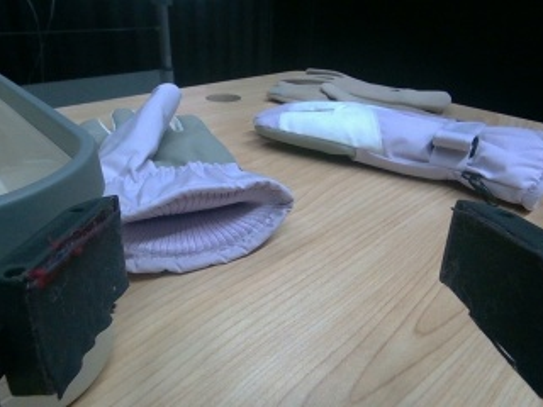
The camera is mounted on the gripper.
The z-distance from the camera to point 496,50 is 67.0cm.
The camera sees point 274,351 at a depth of 15.8cm.
Point 430,27 sits 76.7cm from the camera.
Measured from the camera, point 124,68 is 152.0cm away.
Comparing point 442,246 with point 63,221, the object at greater depth is point 442,246.
distance from point 496,50 to point 274,351 is roughly 72.8cm
Point 27,355 lies at roughly 5.7cm from the camera.
